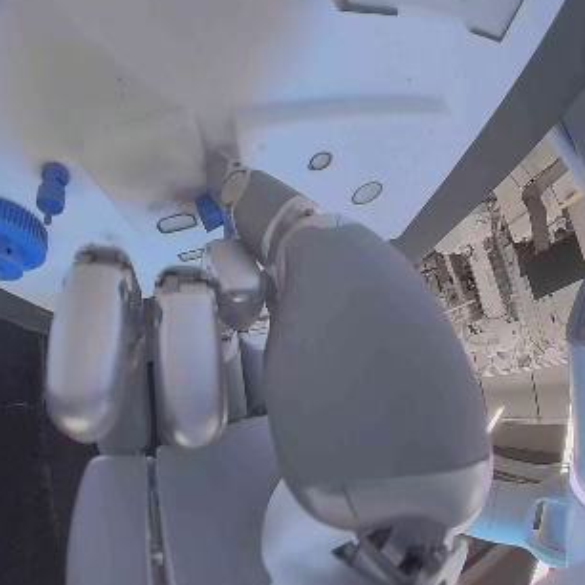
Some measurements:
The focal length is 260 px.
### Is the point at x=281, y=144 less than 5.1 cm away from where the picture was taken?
no

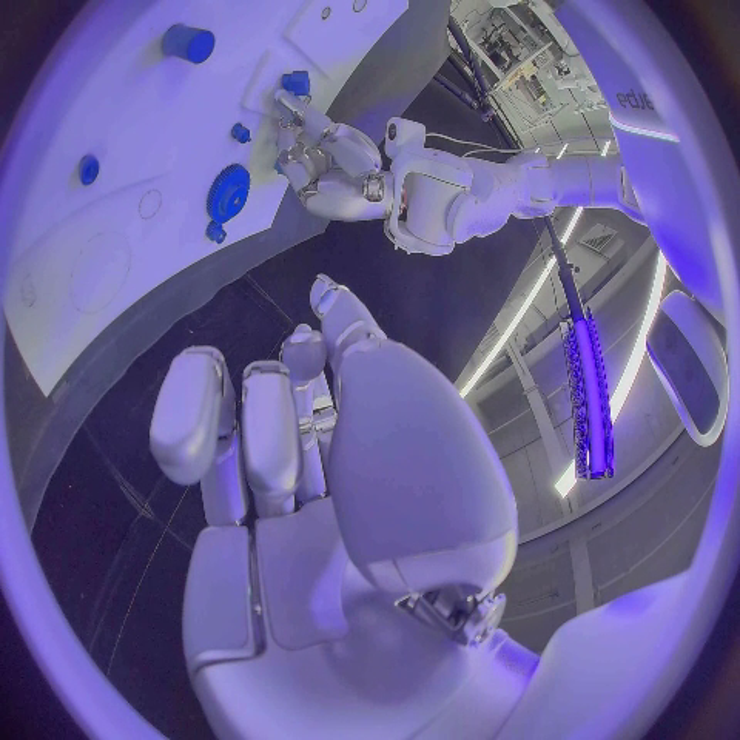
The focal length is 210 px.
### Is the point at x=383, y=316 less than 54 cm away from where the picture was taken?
no

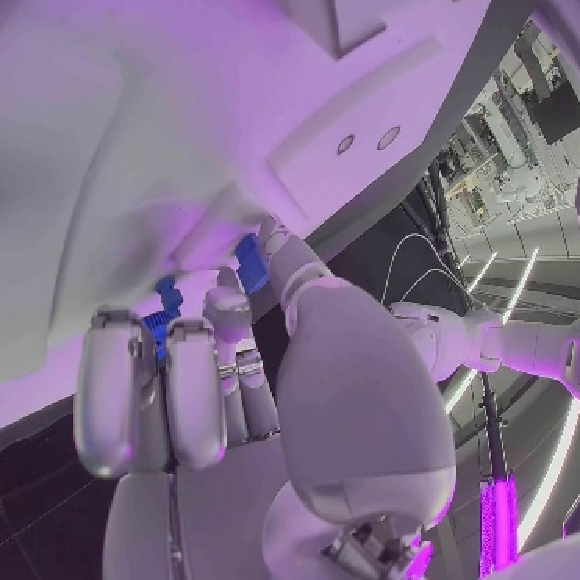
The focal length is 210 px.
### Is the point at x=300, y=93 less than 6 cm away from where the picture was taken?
no

